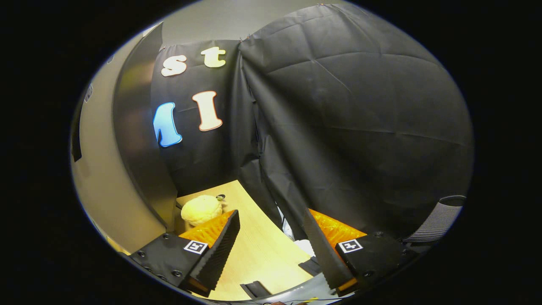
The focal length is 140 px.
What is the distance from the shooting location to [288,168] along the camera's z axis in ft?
2.751

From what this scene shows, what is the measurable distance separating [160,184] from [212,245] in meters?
0.456

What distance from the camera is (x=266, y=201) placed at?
3.257ft

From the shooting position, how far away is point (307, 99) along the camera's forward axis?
0.559 metres

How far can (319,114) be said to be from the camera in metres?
0.552

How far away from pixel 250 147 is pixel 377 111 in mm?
826

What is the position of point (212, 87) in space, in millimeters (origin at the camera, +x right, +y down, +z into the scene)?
(-417, -539, 769)

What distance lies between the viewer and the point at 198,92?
2.328 feet

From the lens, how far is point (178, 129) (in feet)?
2.205

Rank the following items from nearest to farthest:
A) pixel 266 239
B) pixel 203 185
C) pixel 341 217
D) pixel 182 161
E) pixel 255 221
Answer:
pixel 266 239, pixel 255 221, pixel 341 217, pixel 182 161, pixel 203 185

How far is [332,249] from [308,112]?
624mm

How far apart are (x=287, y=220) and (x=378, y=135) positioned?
2.767 ft

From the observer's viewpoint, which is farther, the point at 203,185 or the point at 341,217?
the point at 203,185

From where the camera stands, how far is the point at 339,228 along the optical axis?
89 millimetres

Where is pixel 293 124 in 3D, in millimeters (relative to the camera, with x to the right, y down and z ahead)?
(115, -188, 690)

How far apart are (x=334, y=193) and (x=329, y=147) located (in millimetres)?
271

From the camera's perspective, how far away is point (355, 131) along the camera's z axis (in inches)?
18.06

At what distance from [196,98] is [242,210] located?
31.72 inches

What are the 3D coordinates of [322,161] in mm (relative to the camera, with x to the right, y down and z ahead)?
(249, 30, 630)

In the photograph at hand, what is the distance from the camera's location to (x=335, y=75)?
1.363ft

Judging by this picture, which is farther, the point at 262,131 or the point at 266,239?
the point at 262,131

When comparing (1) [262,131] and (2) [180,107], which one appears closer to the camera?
(2) [180,107]

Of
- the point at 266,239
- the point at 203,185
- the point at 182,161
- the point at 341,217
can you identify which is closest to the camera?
the point at 266,239
